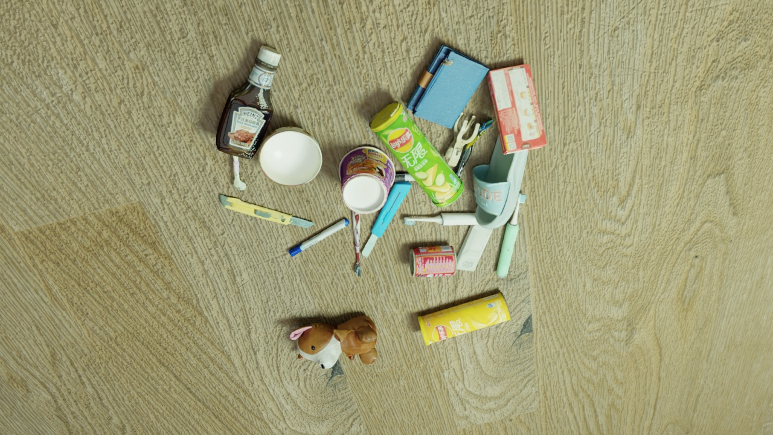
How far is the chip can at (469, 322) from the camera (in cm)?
132.3
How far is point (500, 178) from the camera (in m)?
1.045
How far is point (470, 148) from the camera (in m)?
1.077
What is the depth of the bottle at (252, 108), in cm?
95.6
